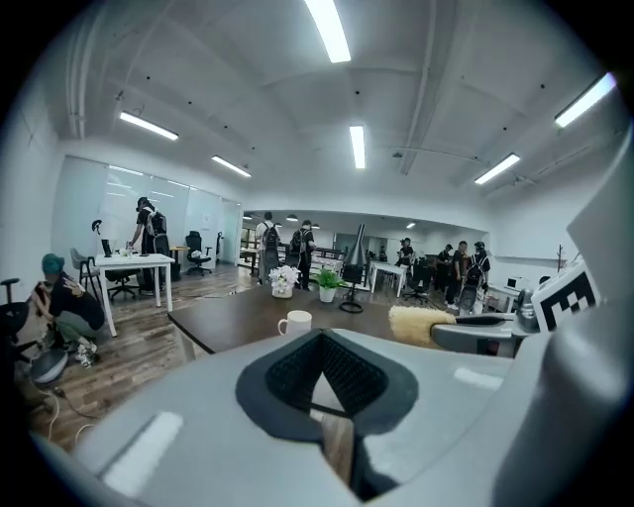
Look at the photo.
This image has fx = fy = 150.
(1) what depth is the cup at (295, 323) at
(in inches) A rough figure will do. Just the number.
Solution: 18
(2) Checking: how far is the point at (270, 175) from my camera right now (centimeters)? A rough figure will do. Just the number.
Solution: 442
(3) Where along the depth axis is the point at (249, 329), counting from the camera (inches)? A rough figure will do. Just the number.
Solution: 19
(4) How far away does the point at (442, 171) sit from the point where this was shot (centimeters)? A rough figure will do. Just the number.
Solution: 285
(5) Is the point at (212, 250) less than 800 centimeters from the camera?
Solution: yes
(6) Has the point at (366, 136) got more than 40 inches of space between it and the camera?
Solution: yes
